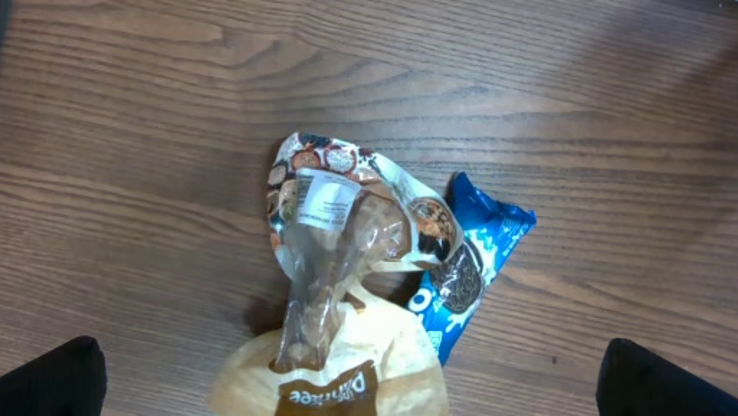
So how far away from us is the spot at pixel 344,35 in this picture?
0.316 m.
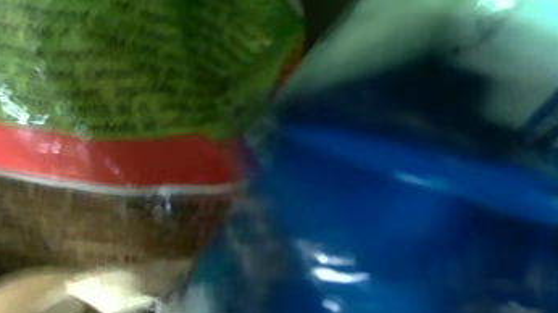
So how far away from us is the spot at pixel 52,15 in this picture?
0.124 m.
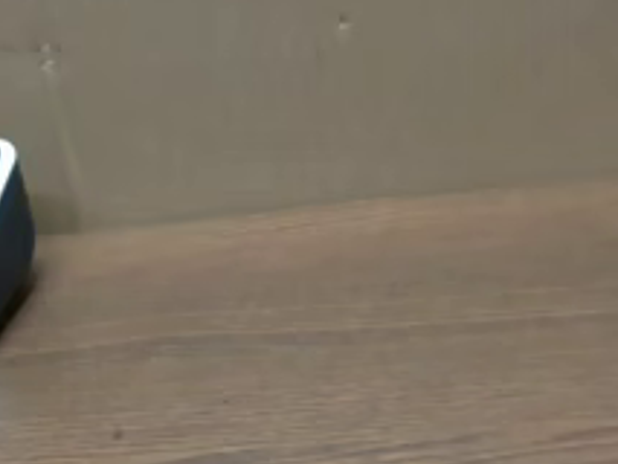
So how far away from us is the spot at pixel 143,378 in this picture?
0.472 m.
